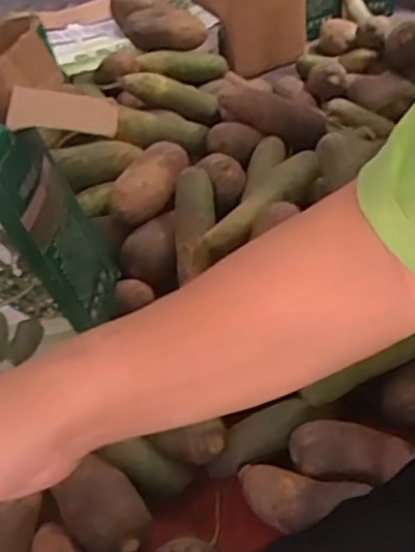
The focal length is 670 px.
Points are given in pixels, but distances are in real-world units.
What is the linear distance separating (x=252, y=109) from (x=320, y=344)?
0.78 m

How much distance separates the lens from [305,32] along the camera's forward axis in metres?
1.56

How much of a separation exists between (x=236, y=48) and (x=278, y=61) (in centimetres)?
14.7

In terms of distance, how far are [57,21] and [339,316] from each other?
1.31m

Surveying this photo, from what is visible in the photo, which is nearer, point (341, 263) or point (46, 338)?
point (341, 263)

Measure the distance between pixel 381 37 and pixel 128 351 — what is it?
1259 mm

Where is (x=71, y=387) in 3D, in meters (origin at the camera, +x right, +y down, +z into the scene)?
(-0.055, 0.045, 0.270)

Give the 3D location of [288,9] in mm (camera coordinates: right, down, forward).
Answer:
(177, -578, 1491)

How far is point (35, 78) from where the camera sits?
118.5cm

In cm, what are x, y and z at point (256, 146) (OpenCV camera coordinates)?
(7.5, -19.6, 102.9)

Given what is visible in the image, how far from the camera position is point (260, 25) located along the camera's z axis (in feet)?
4.81

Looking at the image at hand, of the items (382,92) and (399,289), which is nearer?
(399,289)

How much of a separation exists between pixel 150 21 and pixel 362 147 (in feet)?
1.62

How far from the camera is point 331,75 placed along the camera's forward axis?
4.315ft

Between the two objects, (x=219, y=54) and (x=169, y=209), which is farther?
(x=219, y=54)

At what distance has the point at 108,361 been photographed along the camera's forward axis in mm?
277

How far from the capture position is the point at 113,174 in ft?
3.24

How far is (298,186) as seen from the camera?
0.89m

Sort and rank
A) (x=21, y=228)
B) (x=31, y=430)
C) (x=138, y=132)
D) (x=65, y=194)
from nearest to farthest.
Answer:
1. (x=31, y=430)
2. (x=21, y=228)
3. (x=65, y=194)
4. (x=138, y=132)

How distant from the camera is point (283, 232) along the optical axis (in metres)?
0.33

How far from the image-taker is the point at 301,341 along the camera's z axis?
0.32m

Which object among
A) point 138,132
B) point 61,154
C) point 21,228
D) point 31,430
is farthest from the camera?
point 138,132

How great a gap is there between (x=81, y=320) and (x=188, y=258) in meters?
0.20
